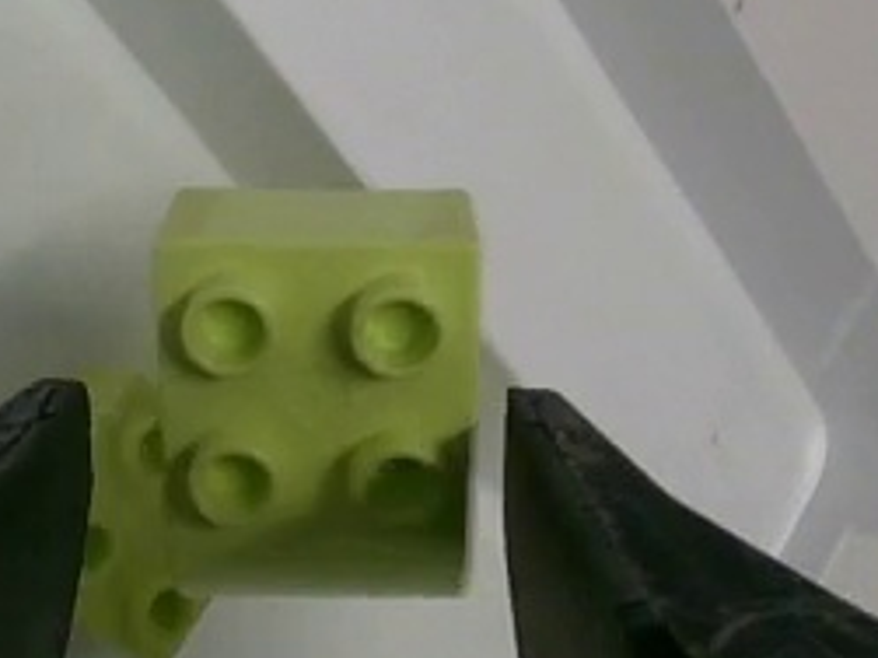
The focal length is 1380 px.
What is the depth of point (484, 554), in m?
0.26
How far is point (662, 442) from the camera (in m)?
0.29
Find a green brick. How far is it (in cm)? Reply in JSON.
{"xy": [316, 309], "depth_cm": 13.7}
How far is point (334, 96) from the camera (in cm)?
23.9
